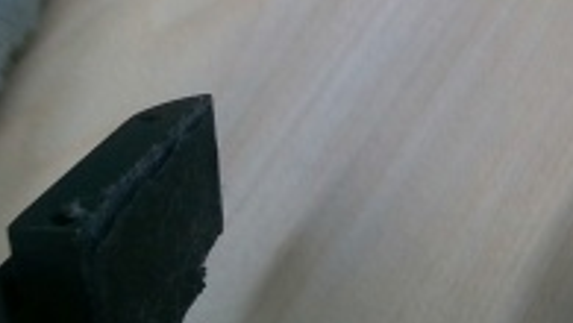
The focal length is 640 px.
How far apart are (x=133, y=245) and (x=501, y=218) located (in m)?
0.075

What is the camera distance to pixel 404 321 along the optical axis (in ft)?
0.388

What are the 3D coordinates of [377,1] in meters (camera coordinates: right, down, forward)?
(0.021, -0.037, 0.144)

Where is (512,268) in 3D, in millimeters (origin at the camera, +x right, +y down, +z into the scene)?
(43, 21, 118)

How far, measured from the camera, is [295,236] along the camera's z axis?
0.128 m

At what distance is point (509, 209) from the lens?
0.122 meters

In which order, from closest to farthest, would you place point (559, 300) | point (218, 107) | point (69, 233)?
point (69, 233), point (559, 300), point (218, 107)

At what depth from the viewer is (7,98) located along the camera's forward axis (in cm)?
15.0

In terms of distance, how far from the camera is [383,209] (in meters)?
0.126

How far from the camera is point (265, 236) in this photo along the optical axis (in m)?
0.129

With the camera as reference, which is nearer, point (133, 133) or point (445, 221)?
point (133, 133)

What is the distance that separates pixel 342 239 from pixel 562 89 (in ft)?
0.185

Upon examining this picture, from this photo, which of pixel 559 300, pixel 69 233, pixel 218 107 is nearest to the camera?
pixel 69 233

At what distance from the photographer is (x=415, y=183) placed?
12.7 centimetres

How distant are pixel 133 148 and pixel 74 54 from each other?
0.265ft

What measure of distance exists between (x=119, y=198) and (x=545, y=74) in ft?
0.314

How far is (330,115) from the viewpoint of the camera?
0.444 ft

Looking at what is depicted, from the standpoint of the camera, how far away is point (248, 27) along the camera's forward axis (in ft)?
0.481

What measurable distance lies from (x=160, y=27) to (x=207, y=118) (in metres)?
0.068

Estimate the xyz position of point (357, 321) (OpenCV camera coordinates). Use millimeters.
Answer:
(13, 29, 120)

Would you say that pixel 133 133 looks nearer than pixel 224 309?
Yes

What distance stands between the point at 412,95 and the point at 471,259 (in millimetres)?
37
